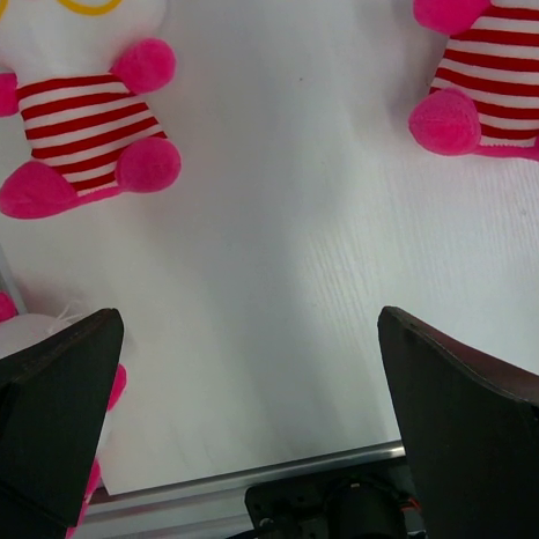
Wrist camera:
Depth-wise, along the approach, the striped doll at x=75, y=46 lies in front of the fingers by 0.18 meters.
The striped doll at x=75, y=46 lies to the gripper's left.
